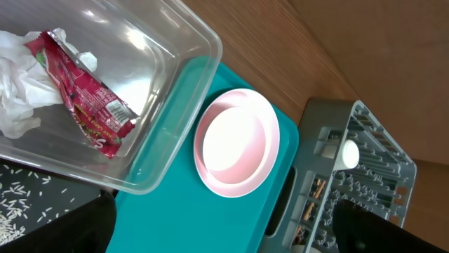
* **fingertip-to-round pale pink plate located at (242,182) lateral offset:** right: 3.0 centimetres
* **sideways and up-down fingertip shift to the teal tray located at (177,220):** left: 7.6 centimetres and down: 21.6 centimetres
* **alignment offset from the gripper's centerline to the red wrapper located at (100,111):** left: 14.4 centimetres and down: 2.6 centimetres
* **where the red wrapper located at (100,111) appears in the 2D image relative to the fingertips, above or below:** above
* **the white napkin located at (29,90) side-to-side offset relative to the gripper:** left: 18.7 centimetres
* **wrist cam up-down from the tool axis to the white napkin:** up: 0.9 centimetres
